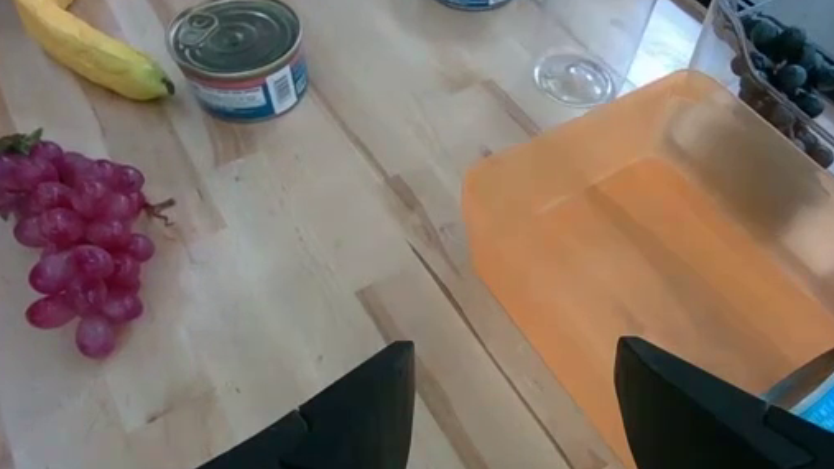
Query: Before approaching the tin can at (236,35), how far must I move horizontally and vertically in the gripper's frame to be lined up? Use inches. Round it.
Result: Move 7 inches to the left and 3 inches up.
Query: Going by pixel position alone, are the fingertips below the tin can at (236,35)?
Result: Yes.
